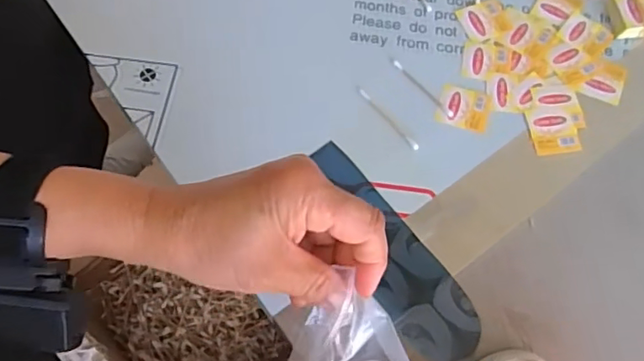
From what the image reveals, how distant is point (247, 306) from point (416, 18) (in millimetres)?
483

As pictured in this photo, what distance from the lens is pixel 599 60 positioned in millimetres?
496

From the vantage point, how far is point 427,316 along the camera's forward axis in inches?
15.92

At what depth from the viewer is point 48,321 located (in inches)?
10.71

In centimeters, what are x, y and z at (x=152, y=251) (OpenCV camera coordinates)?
(-7.9, 3.3, 25.7)

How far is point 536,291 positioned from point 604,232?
0.167 meters

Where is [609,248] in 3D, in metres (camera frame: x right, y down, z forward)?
(0.489, 0.116, 0.933)

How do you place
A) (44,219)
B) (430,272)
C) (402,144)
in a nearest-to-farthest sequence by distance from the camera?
1. (44,219)
2. (430,272)
3. (402,144)

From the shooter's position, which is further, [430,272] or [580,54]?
[580,54]

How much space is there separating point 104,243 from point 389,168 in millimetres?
254

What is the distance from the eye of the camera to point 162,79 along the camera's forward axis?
0.479 meters

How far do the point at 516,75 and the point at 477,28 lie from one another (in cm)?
5.9

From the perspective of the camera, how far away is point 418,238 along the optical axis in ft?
1.400

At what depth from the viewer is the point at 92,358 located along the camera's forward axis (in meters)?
0.819

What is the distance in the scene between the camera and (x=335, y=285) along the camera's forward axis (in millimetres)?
281

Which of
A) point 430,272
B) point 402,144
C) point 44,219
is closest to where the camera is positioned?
point 44,219

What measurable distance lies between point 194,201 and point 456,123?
27.9cm

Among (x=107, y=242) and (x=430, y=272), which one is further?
(x=430, y=272)

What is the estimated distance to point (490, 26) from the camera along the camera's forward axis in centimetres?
50.8

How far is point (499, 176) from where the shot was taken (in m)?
0.446

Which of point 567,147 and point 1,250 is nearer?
point 1,250

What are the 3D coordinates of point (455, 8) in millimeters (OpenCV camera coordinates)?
(125, -161, 515)

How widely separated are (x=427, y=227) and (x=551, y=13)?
0.250 metres
